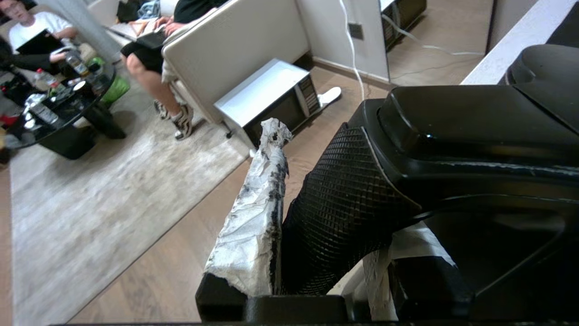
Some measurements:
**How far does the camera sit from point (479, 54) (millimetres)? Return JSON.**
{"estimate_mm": 1612}

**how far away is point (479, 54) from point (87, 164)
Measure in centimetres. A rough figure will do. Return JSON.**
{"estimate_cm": 301}

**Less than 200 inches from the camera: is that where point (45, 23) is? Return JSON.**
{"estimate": true}

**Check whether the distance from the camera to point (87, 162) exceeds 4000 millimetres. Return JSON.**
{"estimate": false}

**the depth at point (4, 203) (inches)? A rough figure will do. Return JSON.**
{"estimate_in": 105}

